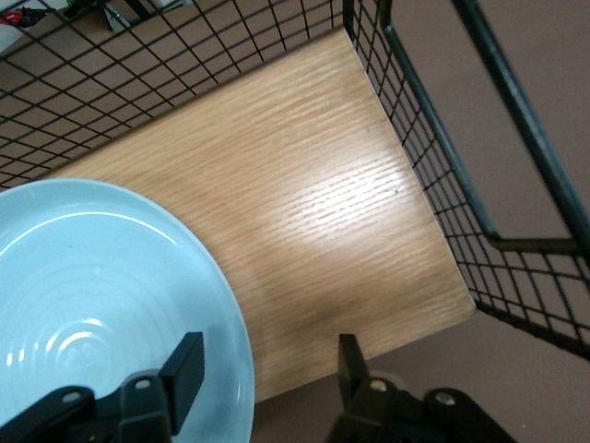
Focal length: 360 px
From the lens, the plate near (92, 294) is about 180 millimetres away.
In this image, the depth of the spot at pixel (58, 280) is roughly 181 millimetres.
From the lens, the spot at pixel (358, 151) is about 170 millimetres away.
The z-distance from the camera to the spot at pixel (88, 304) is 180 millimetres.
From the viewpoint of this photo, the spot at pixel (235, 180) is 177 millimetres away.
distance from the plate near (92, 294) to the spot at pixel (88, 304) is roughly 5 millimetres
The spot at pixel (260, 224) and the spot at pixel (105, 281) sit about 84 millimetres from each other.
